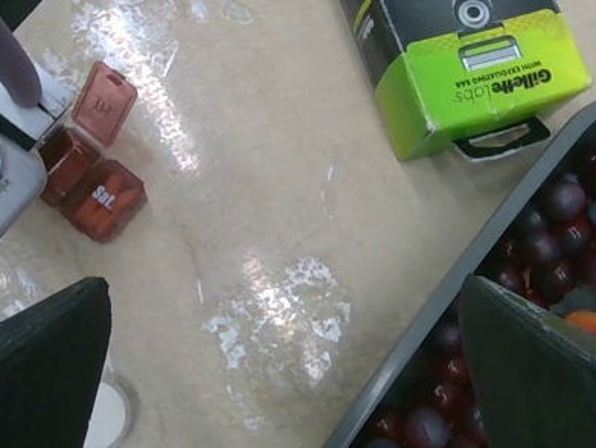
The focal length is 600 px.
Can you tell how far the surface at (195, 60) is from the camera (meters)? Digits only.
0.351

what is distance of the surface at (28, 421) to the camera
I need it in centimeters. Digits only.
10.1

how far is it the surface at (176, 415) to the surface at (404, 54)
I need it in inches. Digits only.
8.7

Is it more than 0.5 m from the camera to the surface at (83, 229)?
nope

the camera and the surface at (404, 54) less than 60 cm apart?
yep

